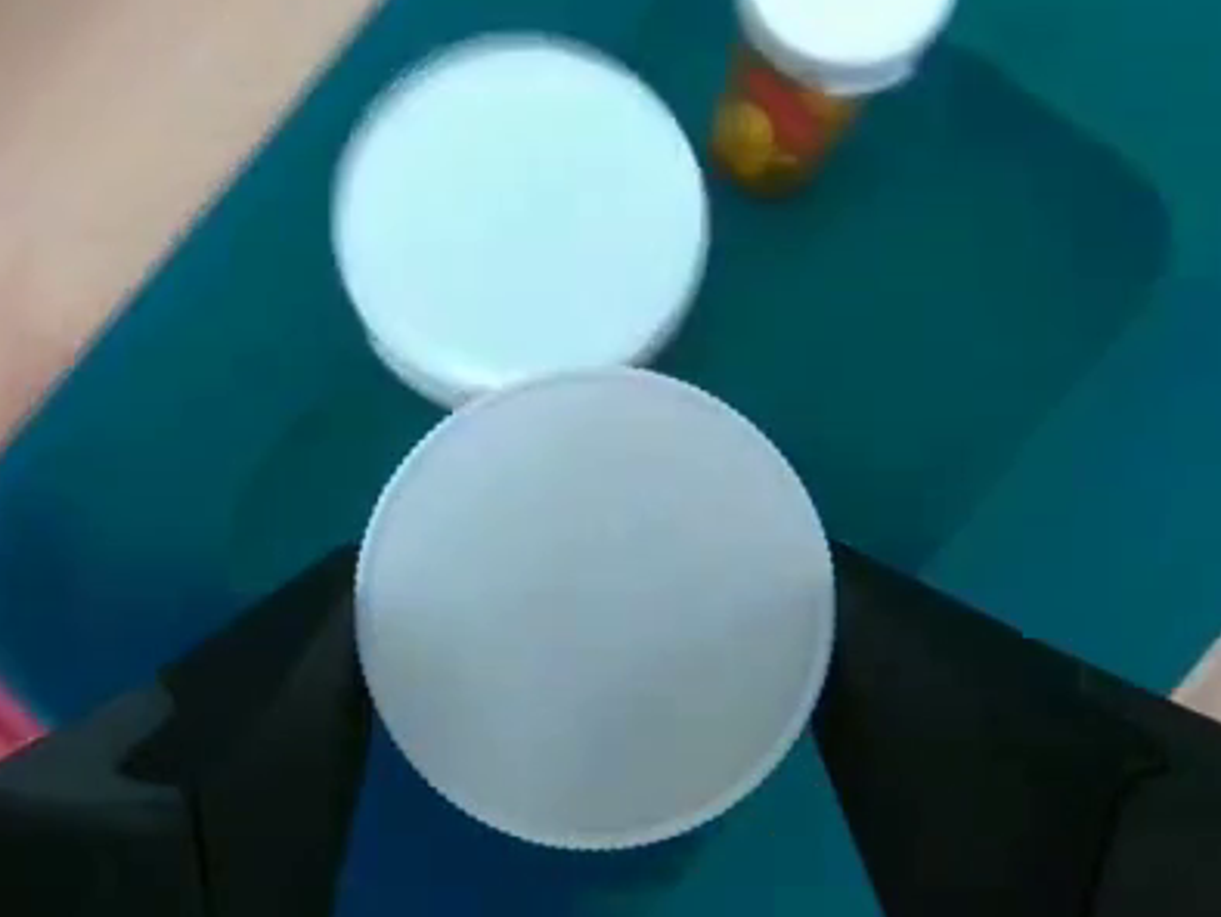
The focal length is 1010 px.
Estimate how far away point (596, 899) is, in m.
0.181
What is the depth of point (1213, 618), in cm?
11.5
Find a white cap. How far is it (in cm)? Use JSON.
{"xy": [596, 593], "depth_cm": 9.3}
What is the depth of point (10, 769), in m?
0.061
